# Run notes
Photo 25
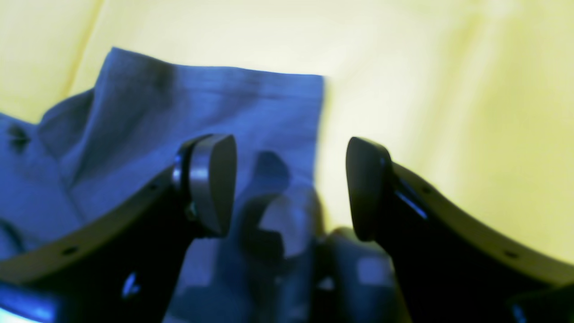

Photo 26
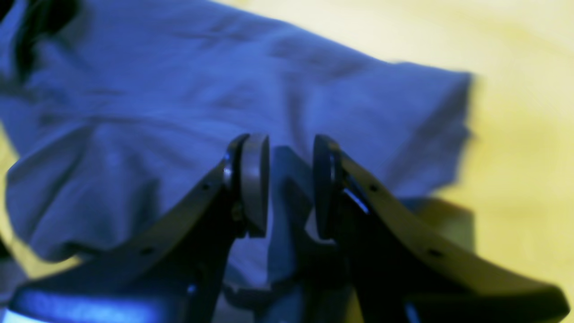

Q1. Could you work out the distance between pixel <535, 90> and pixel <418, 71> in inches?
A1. 2.3

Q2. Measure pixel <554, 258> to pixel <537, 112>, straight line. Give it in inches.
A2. 2.9

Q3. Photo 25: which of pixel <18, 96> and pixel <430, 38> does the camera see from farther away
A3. pixel <18, 96>

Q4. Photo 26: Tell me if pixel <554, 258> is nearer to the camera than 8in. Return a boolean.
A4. True

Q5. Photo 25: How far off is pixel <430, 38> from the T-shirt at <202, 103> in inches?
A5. 6.3

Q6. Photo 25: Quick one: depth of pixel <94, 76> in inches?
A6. 7.2

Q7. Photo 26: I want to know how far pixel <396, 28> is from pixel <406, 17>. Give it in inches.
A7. 0.3

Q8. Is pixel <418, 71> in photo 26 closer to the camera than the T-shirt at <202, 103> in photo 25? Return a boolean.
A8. True

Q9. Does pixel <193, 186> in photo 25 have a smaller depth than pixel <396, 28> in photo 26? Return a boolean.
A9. True

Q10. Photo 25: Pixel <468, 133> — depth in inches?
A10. 6.0

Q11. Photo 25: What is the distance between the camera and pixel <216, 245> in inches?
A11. 6.3

